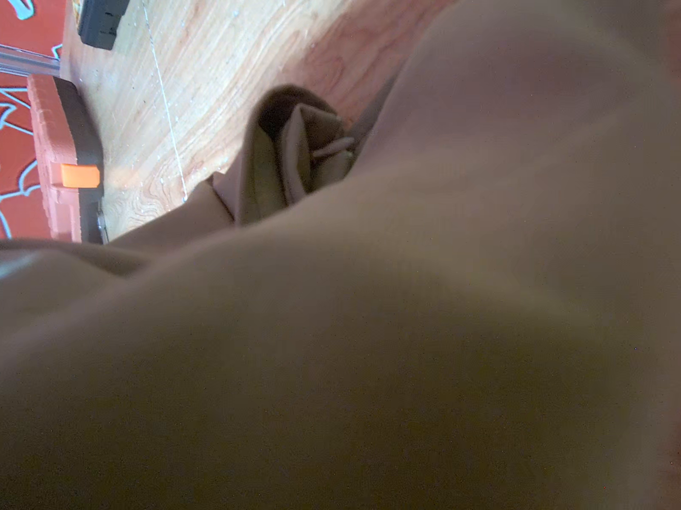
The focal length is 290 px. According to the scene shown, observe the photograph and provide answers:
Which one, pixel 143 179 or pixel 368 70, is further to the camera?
pixel 143 179

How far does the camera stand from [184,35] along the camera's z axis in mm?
189

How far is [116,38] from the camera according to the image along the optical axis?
0.976ft

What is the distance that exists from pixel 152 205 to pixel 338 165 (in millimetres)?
270

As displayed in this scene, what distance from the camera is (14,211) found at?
0.542 m

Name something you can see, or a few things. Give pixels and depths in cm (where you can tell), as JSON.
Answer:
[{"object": "cloth", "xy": [377, 309]}, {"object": "orange tool case", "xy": [62, 167], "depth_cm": 37.6}]

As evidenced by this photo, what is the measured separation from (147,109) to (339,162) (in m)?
0.259

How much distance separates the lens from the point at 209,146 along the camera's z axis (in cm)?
18.4

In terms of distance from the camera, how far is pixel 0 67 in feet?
1.767

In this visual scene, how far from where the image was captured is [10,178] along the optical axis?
544 mm

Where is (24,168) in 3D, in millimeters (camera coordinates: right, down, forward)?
(-635, -162, 558)

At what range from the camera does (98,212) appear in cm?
45.8

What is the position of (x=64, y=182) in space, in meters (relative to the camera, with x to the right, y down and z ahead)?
(-0.381, -0.093, 0.385)

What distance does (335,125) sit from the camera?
0.332ft

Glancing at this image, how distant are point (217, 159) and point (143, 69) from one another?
161 millimetres

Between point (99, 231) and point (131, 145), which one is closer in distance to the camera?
point (131, 145)

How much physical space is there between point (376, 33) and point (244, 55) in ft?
0.276

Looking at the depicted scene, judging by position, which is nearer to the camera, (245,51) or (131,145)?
(245,51)
